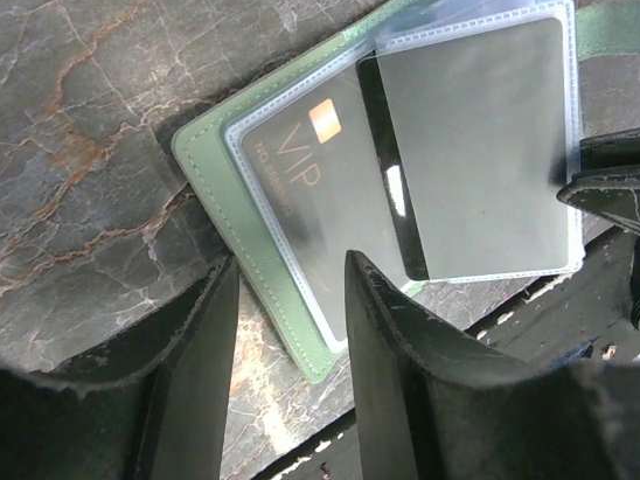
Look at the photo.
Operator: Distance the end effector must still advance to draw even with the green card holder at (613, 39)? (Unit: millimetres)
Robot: That'd be 103 mm.
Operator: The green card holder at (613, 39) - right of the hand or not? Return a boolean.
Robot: True
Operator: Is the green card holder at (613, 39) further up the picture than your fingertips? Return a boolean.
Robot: True.
